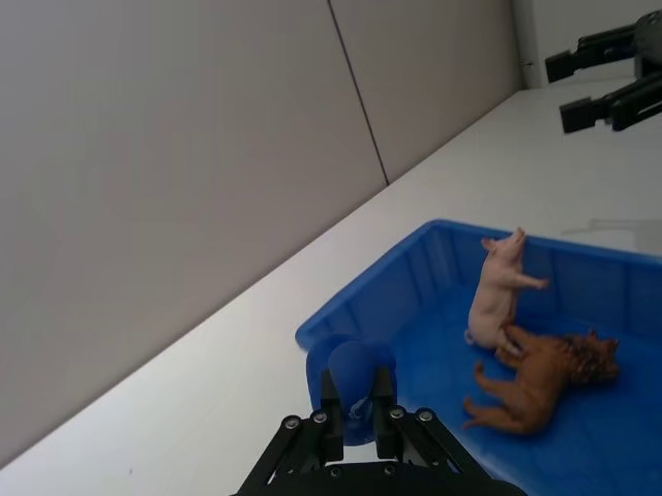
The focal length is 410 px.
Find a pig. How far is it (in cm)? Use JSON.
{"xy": [502, 278], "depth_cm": 30.3}
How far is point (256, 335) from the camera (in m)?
0.452
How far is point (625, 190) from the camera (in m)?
0.441
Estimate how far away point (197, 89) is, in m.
0.464
